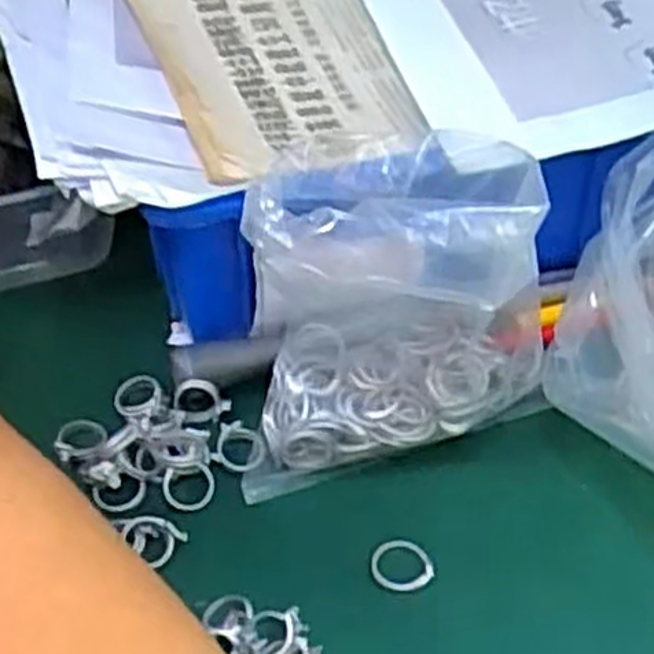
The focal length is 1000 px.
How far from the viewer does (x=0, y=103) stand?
18.79 inches

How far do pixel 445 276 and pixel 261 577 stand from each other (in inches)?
5.05

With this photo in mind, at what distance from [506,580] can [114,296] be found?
0.756 ft

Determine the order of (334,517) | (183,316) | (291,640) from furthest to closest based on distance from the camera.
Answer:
1. (183,316)
2. (334,517)
3. (291,640)

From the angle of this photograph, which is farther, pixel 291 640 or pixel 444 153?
pixel 444 153

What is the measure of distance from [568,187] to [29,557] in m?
0.279

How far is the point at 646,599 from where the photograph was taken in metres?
0.354

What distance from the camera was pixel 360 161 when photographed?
15.81 inches

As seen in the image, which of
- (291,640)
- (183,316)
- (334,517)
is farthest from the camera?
(183,316)

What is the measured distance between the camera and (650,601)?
35.4 centimetres

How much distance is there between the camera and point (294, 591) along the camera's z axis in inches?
14.08

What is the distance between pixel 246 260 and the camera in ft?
1.352

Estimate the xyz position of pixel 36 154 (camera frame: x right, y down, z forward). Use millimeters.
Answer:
(-106, -62, 385)

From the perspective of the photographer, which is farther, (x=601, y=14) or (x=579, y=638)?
(x=601, y=14)

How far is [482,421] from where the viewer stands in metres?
0.410

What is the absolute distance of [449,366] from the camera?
1.318 feet

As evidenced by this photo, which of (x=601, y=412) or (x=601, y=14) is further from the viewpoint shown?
(x=601, y=14)

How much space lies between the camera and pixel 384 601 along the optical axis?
35.5 centimetres

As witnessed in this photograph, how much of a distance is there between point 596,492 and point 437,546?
74 mm

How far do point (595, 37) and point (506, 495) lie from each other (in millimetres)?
242

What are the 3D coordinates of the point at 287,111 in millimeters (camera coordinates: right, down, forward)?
(-16, -90, 435)

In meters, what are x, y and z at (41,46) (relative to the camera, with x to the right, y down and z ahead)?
(-0.121, -0.119, 0.453)

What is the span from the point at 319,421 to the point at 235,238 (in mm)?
79
